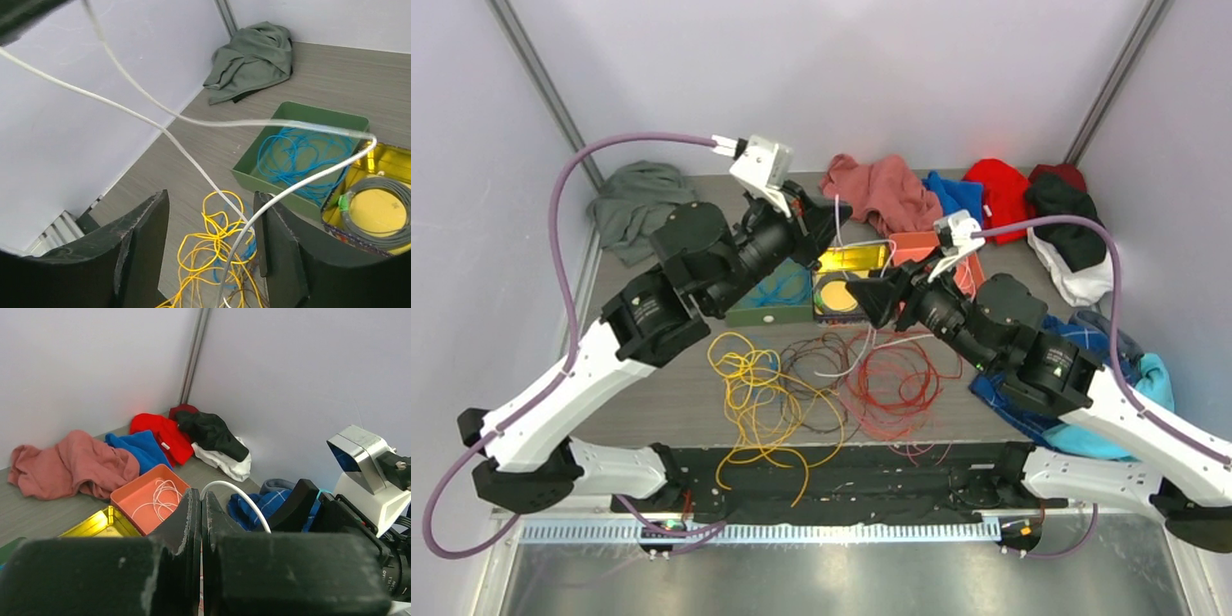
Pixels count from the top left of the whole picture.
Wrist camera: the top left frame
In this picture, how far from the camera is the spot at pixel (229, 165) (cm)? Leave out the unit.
66.0

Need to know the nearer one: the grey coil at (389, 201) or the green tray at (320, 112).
grey coil

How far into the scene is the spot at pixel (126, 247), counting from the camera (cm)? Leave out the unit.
8.4

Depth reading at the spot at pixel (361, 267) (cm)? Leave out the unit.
4.2

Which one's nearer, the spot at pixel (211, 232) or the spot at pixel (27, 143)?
spot at pixel (211, 232)

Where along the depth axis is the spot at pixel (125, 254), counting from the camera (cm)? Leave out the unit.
8.2

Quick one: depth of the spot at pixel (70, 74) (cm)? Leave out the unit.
69.7

